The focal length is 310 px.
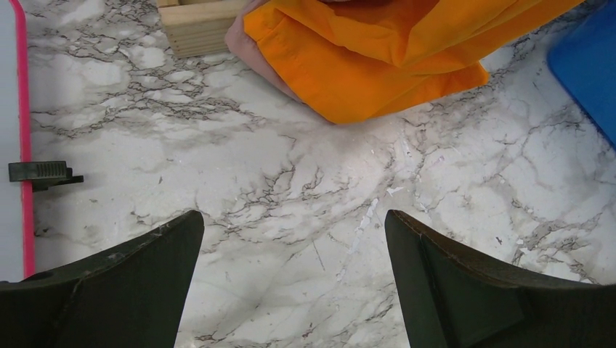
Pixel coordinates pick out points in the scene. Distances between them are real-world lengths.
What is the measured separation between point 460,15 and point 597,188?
362 millimetres

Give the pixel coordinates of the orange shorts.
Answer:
(378, 58)

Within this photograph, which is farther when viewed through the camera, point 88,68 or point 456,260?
point 88,68

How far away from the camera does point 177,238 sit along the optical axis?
4.69 inches

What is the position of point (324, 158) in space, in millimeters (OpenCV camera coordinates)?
(13, -19, 309)

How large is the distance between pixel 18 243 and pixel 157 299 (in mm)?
184

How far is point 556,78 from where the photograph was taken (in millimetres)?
382

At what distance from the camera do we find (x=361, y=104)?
0.872 feet

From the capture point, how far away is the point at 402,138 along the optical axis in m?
0.329

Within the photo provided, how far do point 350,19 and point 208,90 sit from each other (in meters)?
0.151

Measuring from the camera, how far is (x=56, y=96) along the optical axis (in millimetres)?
272

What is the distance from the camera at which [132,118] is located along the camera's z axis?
28.1 centimetres

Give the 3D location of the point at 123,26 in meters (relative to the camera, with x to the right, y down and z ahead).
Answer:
(-0.176, -0.142, 0.293)

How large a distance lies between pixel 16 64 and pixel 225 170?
6.76 inches

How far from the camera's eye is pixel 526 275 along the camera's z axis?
0.074m

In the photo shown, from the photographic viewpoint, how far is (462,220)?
1.073 feet

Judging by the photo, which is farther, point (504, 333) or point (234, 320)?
point (234, 320)

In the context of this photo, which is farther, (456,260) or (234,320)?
(234,320)
